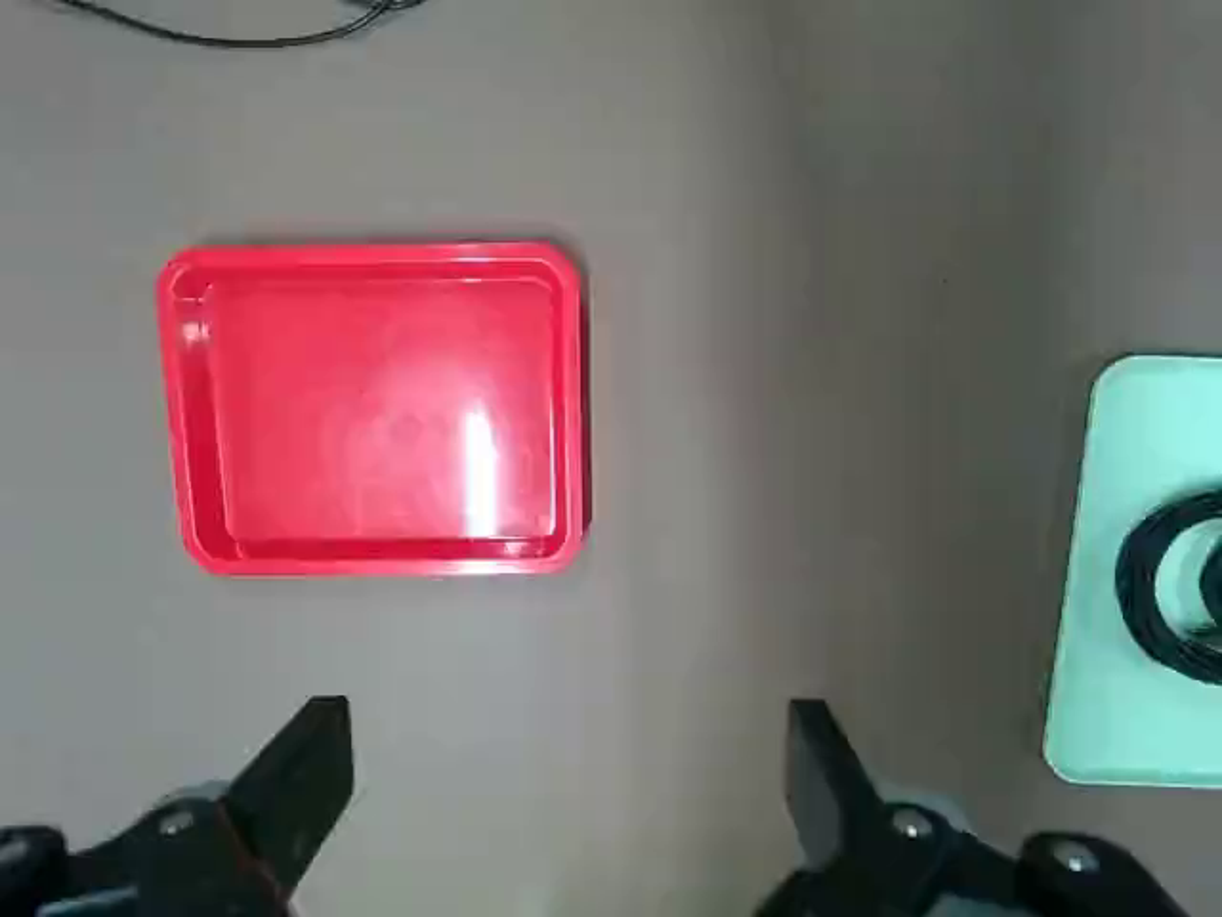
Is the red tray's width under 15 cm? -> nope
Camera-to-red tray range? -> 61.9 cm
